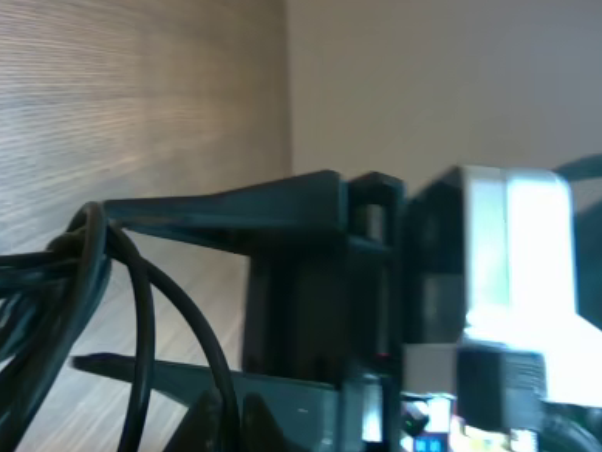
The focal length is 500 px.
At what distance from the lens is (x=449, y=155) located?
90.8 centimetres

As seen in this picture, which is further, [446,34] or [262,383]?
[446,34]

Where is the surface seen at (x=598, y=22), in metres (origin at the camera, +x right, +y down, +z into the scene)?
(0.441, -0.305, 0.818)

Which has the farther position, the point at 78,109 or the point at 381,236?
the point at 78,109

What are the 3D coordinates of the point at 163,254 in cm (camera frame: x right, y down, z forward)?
(-11.6, 2.4, 41.2)

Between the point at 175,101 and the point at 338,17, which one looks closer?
the point at 175,101

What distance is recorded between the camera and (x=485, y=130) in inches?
34.92

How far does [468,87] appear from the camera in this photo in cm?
87.4

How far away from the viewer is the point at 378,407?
0.158 meters

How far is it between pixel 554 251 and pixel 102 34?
0.983ft

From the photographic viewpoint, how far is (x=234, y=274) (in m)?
0.606

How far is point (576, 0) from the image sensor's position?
2.679ft

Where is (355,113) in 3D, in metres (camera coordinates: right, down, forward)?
(0.092, -0.199, 0.917)

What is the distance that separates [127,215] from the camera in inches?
5.85

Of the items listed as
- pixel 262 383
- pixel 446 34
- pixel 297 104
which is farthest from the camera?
pixel 297 104

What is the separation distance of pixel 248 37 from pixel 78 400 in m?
0.507

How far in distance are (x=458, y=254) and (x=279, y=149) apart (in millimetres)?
730

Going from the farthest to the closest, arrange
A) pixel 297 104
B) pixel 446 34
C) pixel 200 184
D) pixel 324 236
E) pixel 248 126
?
1. pixel 297 104
2. pixel 446 34
3. pixel 248 126
4. pixel 200 184
5. pixel 324 236

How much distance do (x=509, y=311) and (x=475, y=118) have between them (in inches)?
32.60

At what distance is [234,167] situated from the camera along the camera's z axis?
1.966 feet

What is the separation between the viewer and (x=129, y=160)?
0.352m

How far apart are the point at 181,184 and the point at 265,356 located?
0.949 feet

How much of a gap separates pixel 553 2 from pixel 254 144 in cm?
51.9
